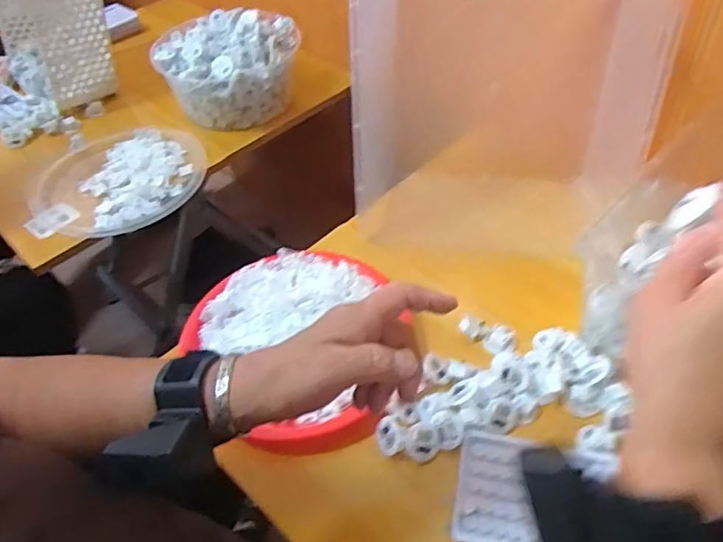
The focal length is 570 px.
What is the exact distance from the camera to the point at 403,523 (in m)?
0.478

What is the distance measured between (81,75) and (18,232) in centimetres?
29.5

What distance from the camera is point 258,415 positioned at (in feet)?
1.137

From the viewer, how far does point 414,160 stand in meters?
0.819

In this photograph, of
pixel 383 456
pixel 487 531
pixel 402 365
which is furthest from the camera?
pixel 383 456

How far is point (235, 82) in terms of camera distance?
32.11 inches

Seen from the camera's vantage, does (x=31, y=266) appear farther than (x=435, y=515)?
Yes

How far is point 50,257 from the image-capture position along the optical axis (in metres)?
0.713

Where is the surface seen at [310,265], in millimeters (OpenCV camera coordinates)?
(-57, -6, 641)

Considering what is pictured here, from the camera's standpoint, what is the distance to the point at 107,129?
903 millimetres

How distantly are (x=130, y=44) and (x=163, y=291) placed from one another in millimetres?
534

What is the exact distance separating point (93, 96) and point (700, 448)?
0.958 metres

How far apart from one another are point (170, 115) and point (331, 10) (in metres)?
0.663

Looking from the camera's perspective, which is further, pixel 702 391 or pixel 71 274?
pixel 71 274

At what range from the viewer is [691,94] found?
0.606 meters

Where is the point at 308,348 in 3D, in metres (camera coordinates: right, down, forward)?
(-0.032, 0.047, 0.345)

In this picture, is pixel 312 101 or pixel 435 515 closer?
pixel 435 515

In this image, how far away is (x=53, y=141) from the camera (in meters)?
0.869

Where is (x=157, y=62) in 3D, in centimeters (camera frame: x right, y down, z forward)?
(-29.4, -30.0, 82.9)

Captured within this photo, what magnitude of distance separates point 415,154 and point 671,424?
60.0cm

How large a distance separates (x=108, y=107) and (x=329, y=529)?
0.762 meters

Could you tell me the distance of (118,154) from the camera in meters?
0.830

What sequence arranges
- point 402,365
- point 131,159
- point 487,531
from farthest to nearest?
point 131,159
point 487,531
point 402,365
